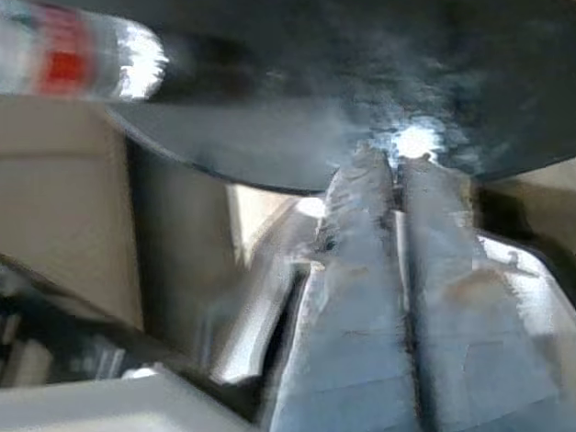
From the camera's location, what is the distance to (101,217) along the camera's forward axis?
101.4 cm

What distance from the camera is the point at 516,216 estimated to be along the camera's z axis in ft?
2.359

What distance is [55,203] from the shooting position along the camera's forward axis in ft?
3.144

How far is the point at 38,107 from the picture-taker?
94.5 centimetres

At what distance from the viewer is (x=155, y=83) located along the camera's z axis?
50.3cm

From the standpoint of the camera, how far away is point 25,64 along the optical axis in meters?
0.415

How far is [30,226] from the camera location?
0.926 meters

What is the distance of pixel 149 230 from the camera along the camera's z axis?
110.0 cm
